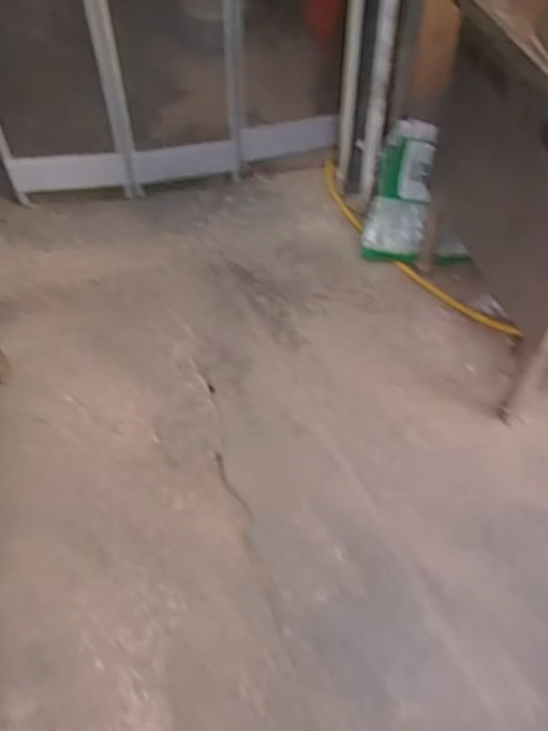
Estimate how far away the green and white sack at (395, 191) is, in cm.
178.0
